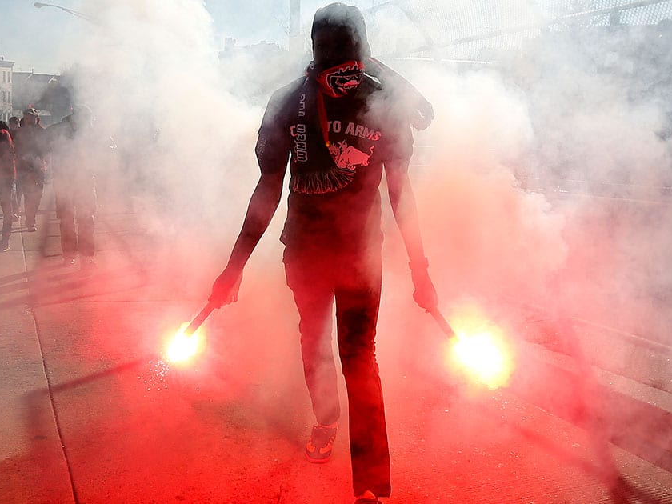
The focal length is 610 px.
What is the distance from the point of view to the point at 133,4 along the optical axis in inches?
223

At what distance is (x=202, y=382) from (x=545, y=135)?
14.2 feet

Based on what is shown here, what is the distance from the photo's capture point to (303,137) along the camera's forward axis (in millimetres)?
2113

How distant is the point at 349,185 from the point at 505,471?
4.40 ft

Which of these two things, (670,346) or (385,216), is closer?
(670,346)

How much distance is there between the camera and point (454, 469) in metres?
2.47

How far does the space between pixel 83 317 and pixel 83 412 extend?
5.10 feet

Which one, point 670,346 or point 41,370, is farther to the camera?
point 670,346

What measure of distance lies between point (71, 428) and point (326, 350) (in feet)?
3.89

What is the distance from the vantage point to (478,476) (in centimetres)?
243

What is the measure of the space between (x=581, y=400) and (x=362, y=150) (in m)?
1.98

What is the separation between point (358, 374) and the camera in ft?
7.14

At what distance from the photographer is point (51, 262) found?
19.4 ft

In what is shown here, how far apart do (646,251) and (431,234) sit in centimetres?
278

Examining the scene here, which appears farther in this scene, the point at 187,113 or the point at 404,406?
the point at 187,113

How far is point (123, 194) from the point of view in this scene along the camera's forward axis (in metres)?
8.87

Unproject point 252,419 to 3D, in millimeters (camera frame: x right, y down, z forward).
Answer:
(-385, 772, 2779)

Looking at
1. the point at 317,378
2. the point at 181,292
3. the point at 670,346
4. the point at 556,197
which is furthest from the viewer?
the point at 556,197

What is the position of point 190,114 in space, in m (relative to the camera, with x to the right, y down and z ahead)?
(-1.49, -1.41, 6.16)

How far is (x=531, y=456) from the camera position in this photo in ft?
8.55

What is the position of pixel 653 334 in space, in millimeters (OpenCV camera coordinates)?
(2295, 594, 4453)

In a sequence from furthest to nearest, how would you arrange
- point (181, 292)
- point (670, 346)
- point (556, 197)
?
point (556, 197) → point (181, 292) → point (670, 346)

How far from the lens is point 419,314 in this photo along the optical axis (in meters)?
4.52
